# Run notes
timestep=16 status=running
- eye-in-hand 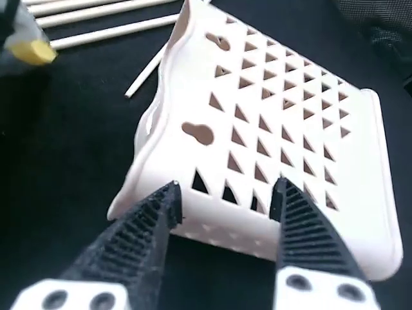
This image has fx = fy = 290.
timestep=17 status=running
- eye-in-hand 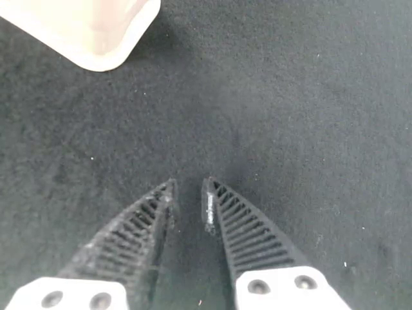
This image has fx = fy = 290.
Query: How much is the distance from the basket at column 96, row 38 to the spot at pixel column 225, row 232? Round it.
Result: 13 cm.
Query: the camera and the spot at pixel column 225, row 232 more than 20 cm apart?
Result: No.
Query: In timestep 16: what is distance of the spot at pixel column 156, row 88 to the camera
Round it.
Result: 25 cm.
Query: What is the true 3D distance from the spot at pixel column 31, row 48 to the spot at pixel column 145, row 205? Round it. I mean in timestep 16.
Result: 14 cm.
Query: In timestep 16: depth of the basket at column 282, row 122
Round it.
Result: 20 cm.
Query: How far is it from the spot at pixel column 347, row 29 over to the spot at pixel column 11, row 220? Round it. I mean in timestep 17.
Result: 27 cm.
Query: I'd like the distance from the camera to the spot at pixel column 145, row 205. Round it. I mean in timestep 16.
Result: 11 cm.
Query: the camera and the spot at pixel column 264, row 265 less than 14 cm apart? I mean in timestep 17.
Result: Yes.
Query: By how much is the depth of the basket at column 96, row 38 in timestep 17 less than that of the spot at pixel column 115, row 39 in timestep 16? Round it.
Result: 9 cm.
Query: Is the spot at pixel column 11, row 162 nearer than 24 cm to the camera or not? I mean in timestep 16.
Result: Yes.
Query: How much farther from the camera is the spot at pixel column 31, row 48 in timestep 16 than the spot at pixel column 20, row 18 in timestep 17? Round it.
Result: 3 cm.
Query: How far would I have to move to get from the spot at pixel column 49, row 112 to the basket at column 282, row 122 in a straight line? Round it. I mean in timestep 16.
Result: 16 cm.
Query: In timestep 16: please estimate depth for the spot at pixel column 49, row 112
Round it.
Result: 20 cm.
